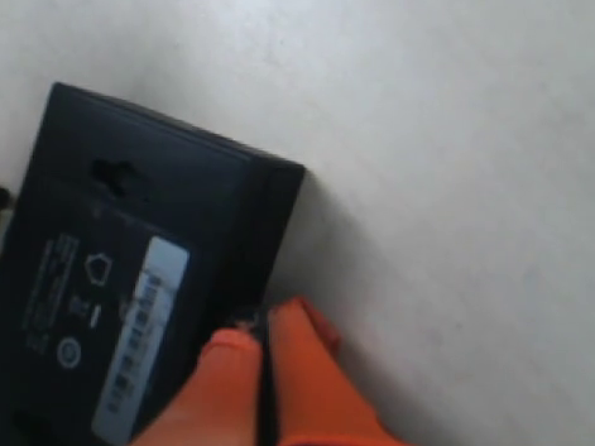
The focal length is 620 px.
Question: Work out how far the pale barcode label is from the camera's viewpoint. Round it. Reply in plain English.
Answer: The pale barcode label lies at roughly 11 centimeters from the camera.

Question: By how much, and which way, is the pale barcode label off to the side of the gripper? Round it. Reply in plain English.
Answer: For the fingers to line up with the pale barcode label, the hand should shift 2 centimeters to the left.

